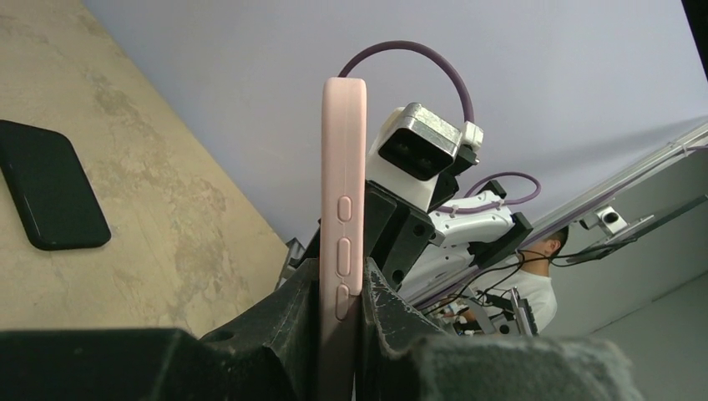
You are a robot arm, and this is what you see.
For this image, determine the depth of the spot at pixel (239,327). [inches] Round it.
That's 3 in.
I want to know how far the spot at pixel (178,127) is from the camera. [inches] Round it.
The depth is 27 in.
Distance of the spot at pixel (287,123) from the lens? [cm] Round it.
The spot at pixel (287,123) sits about 75 cm away.
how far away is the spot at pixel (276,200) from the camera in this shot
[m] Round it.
It's 0.81 m away.
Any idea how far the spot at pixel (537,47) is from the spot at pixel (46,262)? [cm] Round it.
Straight line: 82 cm.
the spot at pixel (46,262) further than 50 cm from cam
No.
